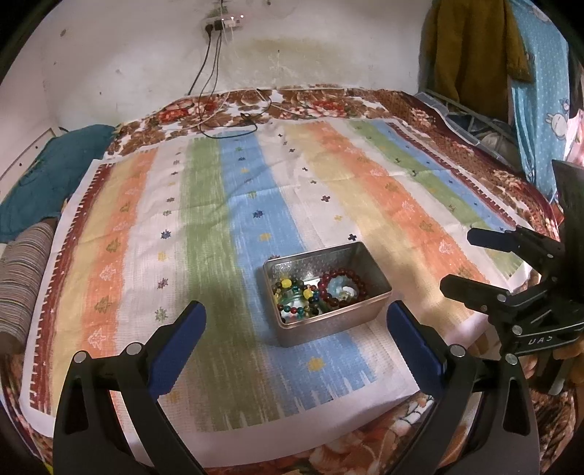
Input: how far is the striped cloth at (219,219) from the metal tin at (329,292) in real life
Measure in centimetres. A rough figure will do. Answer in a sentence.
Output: The straight-line distance between the metal tin at (329,292) and the striped cloth at (219,219) is 25cm.
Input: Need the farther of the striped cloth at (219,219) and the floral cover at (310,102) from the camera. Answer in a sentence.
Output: Between the floral cover at (310,102) and the striped cloth at (219,219), the one that lies farther from the camera is the floral cover.
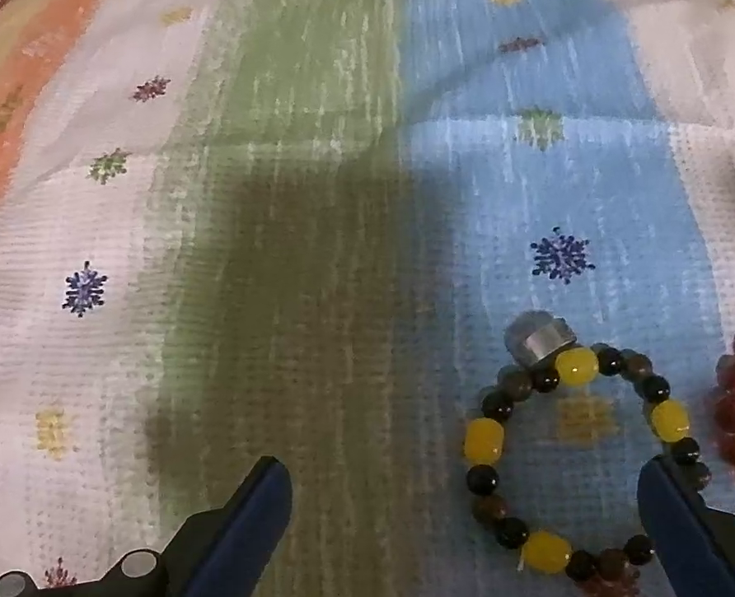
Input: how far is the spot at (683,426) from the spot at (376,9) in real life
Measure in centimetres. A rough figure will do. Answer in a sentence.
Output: The straight-line distance between the spot at (376,9) and the spot at (683,426) is 24cm.
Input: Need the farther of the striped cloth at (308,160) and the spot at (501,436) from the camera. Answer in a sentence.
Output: Between the spot at (501,436) and the striped cloth at (308,160), the one that lies farther from the camera is the striped cloth at (308,160).
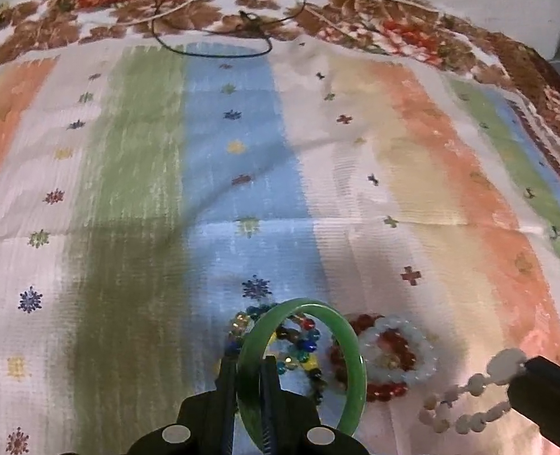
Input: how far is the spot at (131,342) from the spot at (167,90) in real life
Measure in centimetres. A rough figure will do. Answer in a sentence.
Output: The straight-line distance between the spot at (167,90) and the spot at (131,342) is 33cm.
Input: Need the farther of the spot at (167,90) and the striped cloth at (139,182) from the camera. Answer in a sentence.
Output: Between the striped cloth at (139,182) and the spot at (167,90), the one that lies farther from the camera is the spot at (167,90).
